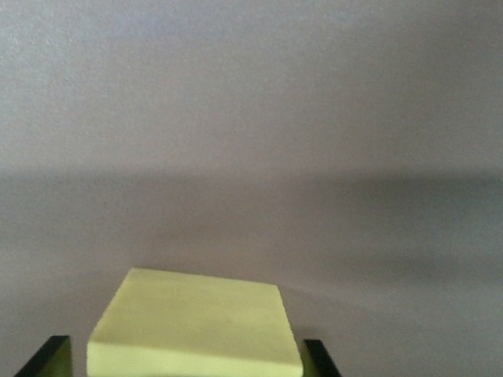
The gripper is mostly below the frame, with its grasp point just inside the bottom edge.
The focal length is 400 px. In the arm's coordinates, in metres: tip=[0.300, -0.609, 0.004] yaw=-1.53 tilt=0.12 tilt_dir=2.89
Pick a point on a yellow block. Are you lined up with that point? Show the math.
Yellow block: at (193, 355)
Where the gripper would land: (186, 359)
Gap right in the picture ≈ 0.007 m
Gap up in the picture ≈ 0.032 m
Picture right, in the arm's axes = (cos(yaw), sin(yaw)) = (cos(-1.53), sin(-1.53)) = (0.041, -0.999)
Picture up, in the arm's axes = (-sin(yaw), cos(yaw)) = (0.999, 0.041)
Move = gap right × picture right + gap up × picture up = 0.007 × (0.041, -0.999) + 0.032 × (0.999, 0.041) = (0.032, -0.006) m
Target = tip + move = (0.300, -0.609) + (0.032, -0.006) = (0.332, -0.615) m
Length of the move = √(0.032² + (-0.006)²) = 0.033 m
Lined up (within 0.02 m)? 0.033 ≥ 0.02, so no
